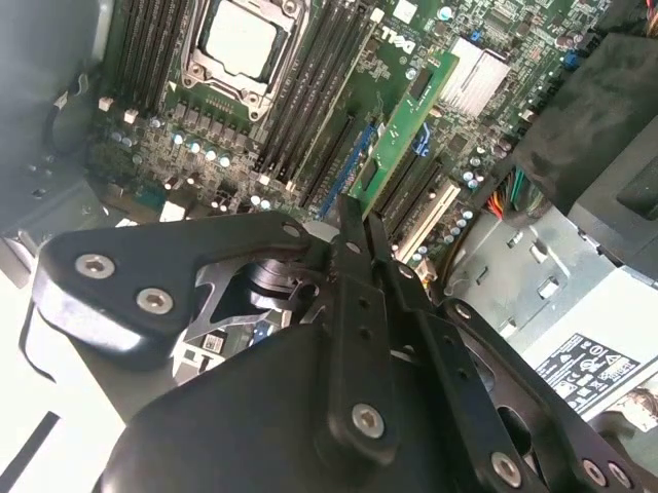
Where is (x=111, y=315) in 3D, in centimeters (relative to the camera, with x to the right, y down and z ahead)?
(-3.6, 1.2, 6.8)

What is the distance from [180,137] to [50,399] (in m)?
0.28

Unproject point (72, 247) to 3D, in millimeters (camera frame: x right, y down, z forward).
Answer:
(-48, 1, 76)

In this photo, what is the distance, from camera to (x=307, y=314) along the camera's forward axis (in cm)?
11.3

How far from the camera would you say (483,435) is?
0.07m

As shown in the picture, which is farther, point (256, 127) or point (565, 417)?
point (256, 127)

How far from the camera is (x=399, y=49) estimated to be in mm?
294

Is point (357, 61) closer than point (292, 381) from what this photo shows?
No

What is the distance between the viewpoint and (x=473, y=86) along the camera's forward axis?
0.29m

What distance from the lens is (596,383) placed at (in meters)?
0.25

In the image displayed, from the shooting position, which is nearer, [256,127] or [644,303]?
[644,303]

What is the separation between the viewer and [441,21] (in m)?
0.28

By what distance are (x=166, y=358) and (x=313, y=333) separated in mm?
30

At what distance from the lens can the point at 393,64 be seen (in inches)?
11.79

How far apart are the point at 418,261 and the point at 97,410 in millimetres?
339

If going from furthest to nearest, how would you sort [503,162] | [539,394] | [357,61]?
1. [503,162]
2. [357,61]
3. [539,394]

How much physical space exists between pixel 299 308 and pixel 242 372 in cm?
4.5

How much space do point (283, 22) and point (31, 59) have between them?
0.16m

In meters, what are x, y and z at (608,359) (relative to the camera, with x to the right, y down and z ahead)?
(0.168, 0.070, 0.241)

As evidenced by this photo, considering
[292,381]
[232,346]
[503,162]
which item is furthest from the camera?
[503,162]

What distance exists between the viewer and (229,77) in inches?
12.00

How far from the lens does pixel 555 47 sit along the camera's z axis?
287 millimetres

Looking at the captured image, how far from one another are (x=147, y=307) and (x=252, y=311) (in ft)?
0.13
